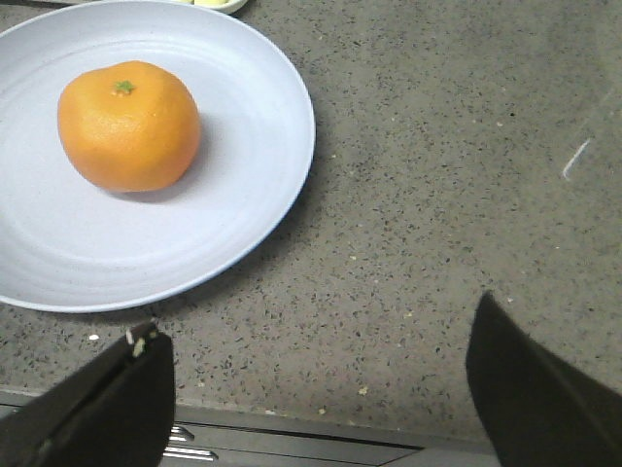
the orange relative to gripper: 0.092 metres to the left, 0.036 metres up, 0.142 metres forward
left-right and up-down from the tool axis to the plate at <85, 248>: 0.126 metres to the left, 0.035 metres down
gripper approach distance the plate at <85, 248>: 0.143 metres
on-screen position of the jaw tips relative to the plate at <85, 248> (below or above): below
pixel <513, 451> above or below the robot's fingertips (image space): below
